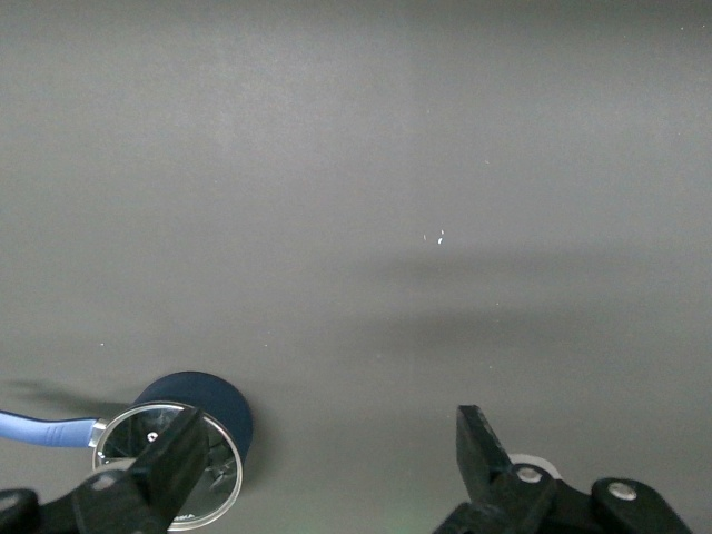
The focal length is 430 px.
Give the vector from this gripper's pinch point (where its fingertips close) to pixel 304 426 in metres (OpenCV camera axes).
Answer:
(-0.064, 0.148, 0.418)

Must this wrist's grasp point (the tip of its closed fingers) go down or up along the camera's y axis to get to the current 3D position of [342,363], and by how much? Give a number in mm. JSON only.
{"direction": "down", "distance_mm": 56}

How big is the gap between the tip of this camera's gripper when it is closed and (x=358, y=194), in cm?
37.4

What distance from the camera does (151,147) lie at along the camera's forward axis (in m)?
0.49

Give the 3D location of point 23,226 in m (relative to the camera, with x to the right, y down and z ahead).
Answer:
(-0.401, -0.054, 0.510)

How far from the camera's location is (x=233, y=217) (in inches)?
20.10

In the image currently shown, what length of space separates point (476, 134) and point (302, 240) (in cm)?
23.7

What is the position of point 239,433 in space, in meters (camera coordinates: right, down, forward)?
(-0.150, 0.202, 0.537)

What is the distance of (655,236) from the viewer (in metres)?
0.52

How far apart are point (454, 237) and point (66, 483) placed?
63.1 cm

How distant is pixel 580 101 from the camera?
1.580 ft

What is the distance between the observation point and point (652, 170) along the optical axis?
0.50m

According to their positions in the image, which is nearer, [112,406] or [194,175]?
[194,175]

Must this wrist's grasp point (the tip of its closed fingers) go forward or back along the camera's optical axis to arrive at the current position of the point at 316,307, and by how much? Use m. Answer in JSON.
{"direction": "forward", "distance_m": 0.376}

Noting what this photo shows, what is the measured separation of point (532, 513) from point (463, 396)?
50.5 centimetres

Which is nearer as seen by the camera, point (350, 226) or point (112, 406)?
point (350, 226)

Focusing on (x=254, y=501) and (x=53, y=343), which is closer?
(x=53, y=343)

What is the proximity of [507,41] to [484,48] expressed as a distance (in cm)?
2.6

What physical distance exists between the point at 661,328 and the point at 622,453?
0.19 meters

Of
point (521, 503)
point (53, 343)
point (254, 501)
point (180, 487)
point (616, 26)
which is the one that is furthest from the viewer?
point (254, 501)

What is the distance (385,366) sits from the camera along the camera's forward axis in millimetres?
561

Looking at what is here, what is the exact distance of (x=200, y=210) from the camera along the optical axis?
50.8cm

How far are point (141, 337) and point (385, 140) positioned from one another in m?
0.39

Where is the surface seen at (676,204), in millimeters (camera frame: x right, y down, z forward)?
(381, -81, 512)

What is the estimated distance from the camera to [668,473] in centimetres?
60.8

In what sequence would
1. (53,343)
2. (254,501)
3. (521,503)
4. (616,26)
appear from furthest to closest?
(254,501) → (53,343) → (616,26) → (521,503)

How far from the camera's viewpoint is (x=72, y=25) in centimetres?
45.7
